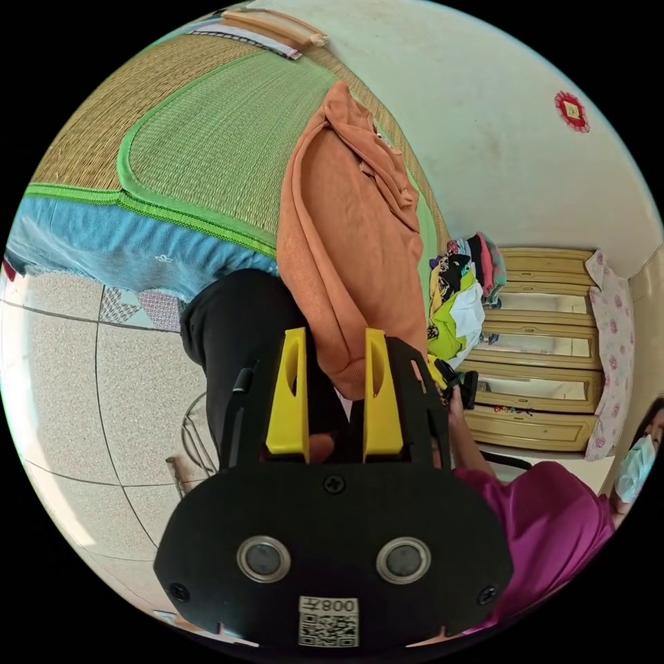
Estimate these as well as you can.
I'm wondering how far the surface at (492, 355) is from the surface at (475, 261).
Estimated: 0.875 meters.
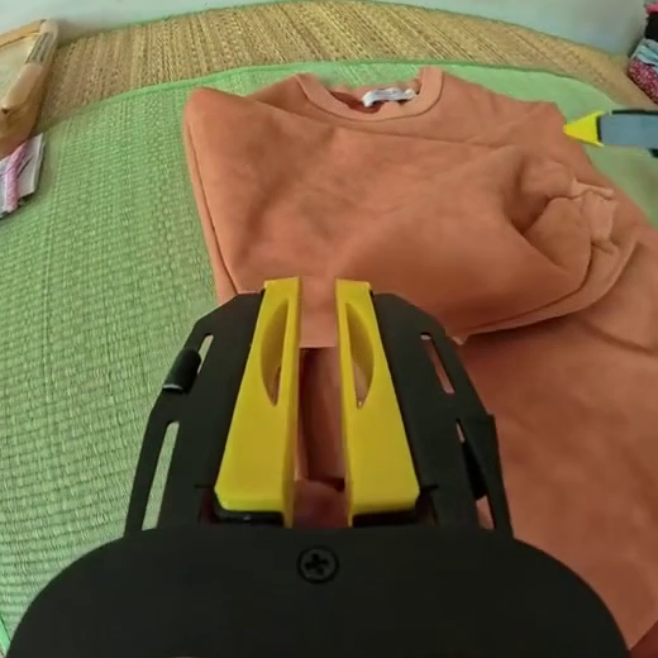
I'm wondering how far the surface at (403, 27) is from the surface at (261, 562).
Estimated: 0.760 meters.
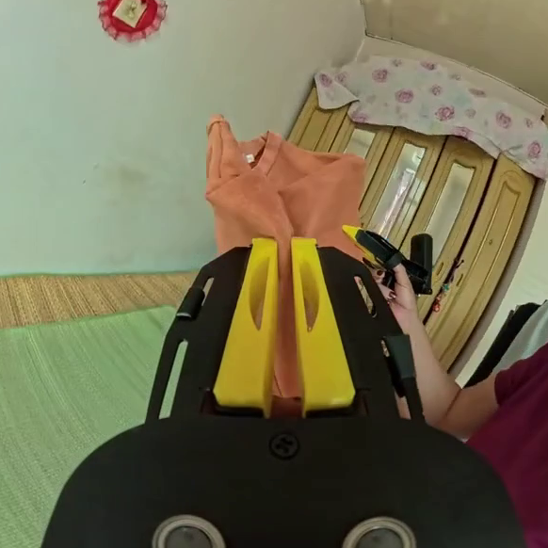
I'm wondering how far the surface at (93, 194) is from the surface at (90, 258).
Estimated: 0.303 meters.
